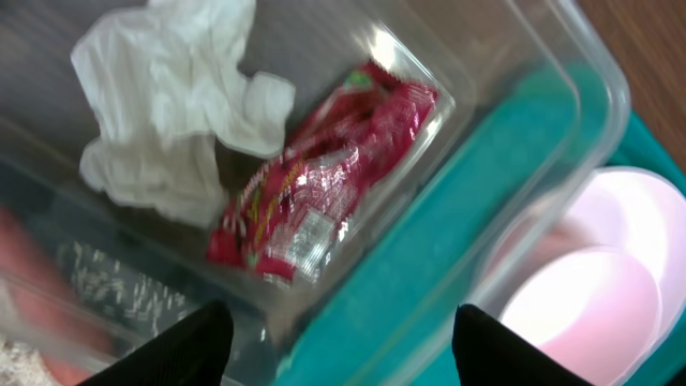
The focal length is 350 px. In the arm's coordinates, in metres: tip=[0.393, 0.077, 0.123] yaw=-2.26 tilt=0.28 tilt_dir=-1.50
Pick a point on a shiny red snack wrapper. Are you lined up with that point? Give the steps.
Shiny red snack wrapper: at (282, 226)
Going straight down, the gripper lands at: (303, 204)
Gap right in the picture ≈ -0.013 m
Gap up in the picture ≈ -0.013 m
Picture right, in the arm's axes = (cos(yaw), sin(yaw)) = (cos(-2.26), sin(-2.26)) = (-0.636, -0.772)
Picture up, in the arm's axes = (-sin(yaw), cos(yaw)) = (0.772, -0.636)
Move = gap right · picture right + gap up · picture up = -0.013 · (-0.636, -0.772) + (-0.013) · (0.772, -0.636) = (-0.002, 0.018) m
New position = tip + move = (0.393, 0.077) + (-0.002, 0.018) = (0.391, 0.095) m
Length of the move = √((-0.002)² + 0.018²) = 0.018 m
Lined up (within 0.02 m)? 0.018 < 0.02, so yes
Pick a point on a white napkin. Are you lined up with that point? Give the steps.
White napkin: at (173, 97)
Going straight down, the gripper lands at: (303, 204)
Gap right in the picture ≈ -0.060 m
Gap up in the picture ≈ 0.058 m
Picture right, in the arm's axes = (cos(yaw), sin(yaw)) = (cos(-2.26), sin(-2.26)) = (-0.636, -0.772)
Picture up, in the arm's axes = (-sin(yaw), cos(yaw)) = (0.772, -0.636)
Move = gap right · picture right + gap up · picture up = -0.060 · (-0.636, -0.772) + 0.058 · (0.772, -0.636) = (0.083, 0.009) m
New position = tip + move = (0.393, 0.077) + (0.083, 0.009) = (0.476, 0.086) m
Length of the move = √(0.083² + 0.009²) = 0.083 m
Lined up (within 0.02 m)? 0.083 ≥ 0.02, so no
